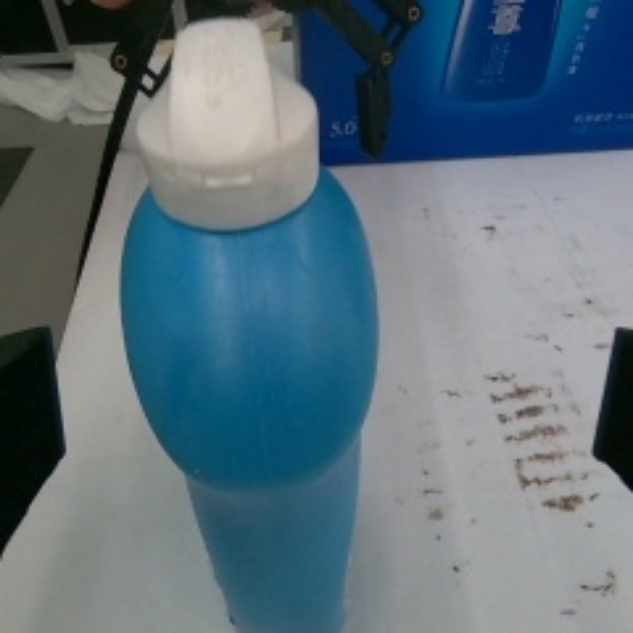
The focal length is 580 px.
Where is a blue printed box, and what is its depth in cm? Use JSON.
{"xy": [505, 67], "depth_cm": 36.2}
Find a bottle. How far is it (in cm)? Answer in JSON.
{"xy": [257, 331], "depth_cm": 9.8}
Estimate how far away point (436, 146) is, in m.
0.406
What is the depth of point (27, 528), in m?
0.250
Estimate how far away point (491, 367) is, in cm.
28.9
